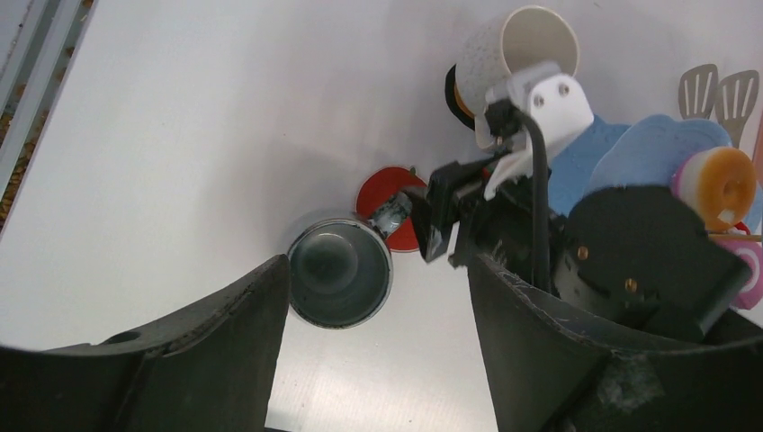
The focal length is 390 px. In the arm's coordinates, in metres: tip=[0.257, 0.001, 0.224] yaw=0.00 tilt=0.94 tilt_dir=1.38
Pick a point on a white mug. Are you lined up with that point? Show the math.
White mug: at (528, 36)
Where the gripper would land, going straight down: (332, 246)
Offset right in the image ≈ 0.174 m
Offset up in the image ≈ 0.185 m
Image right, in the arm's axes = (cos(yaw), sin(yaw)) = (cos(0.00), sin(0.00)) = (1.000, 0.000)
Image up, in the arm's axes = (-sin(yaw), cos(yaw)) = (0.000, 1.000)
Move = offset right × image right + offset up × image up = 0.174 × (1.000, 0.000) + 0.185 × (0.000, 1.000) = (0.174, 0.185) m
Goal = tip + move = (0.257, 0.001) + (0.174, 0.185) = (0.431, 0.186) m
Length of the move = √(0.174² + 0.185²) = 0.254 m
Lined up (within 0.02 m)? 0.254 ≥ 0.02, so no
